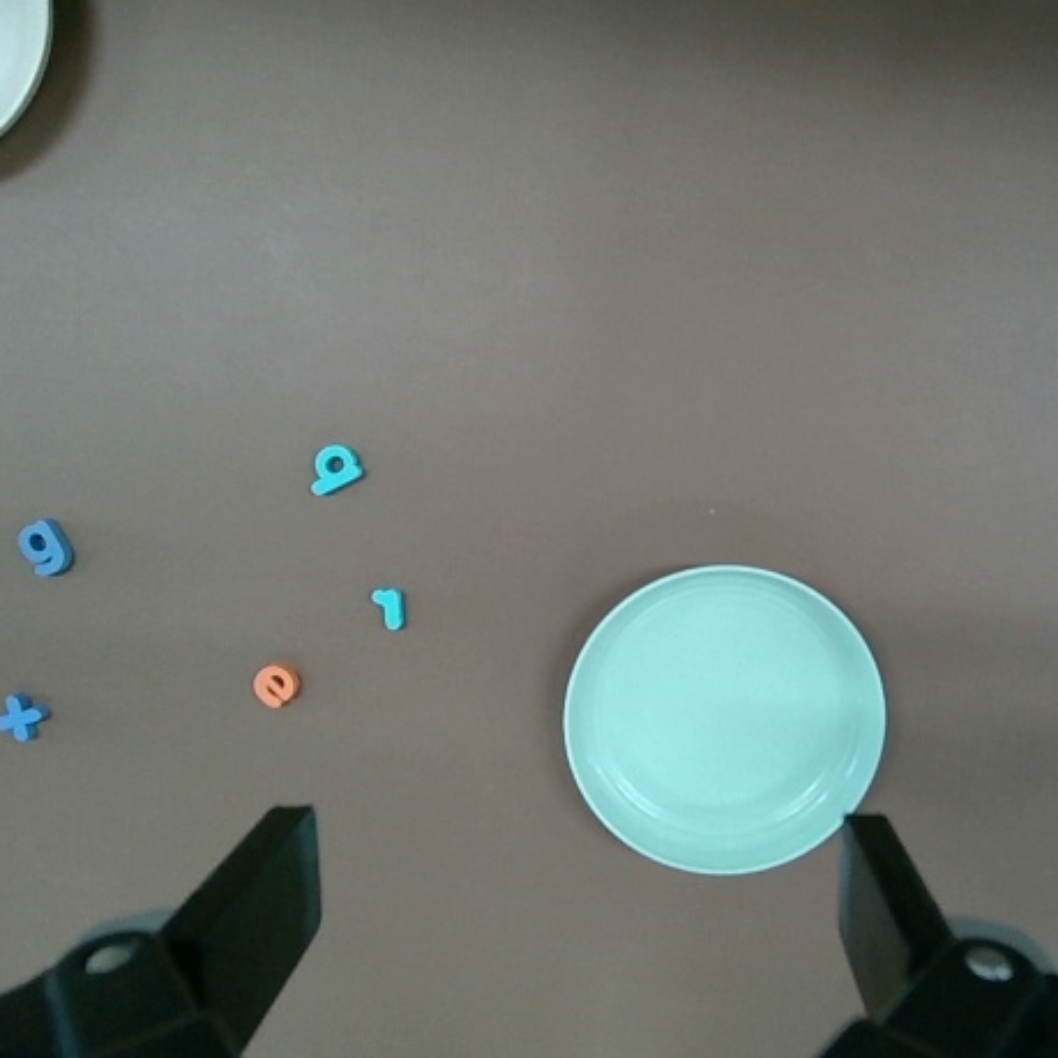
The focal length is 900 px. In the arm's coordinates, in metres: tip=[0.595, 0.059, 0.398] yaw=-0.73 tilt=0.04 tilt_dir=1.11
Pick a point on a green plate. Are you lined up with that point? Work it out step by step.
Green plate: pixel (724, 706)
Where the gripper would land: (629, 552)
Offset right in the picture ≈ 0.059 m
Offset up in the picture ≈ -0.099 m
Picture right, in the arm's axes = (cos(yaw), sin(yaw)) = (cos(-0.73), sin(-0.73)) = (0.745, -0.667)
Picture up, in the arm's axes = (-sin(yaw), cos(yaw)) = (0.667, 0.745)
Move = offset right · picture right + offset up · picture up = 0.059 · (0.745, -0.667) + (-0.099) · (0.667, 0.745) = (-0.022, -0.113) m
Target = tip + move = (0.595, 0.059) + (-0.022, -0.113) = (0.573, -0.054) m
Distance to move = √((-0.022)² + (-0.113)²) = 0.115 m
Lined up (within 0.02 m)? 0.115 ≥ 0.02, so no
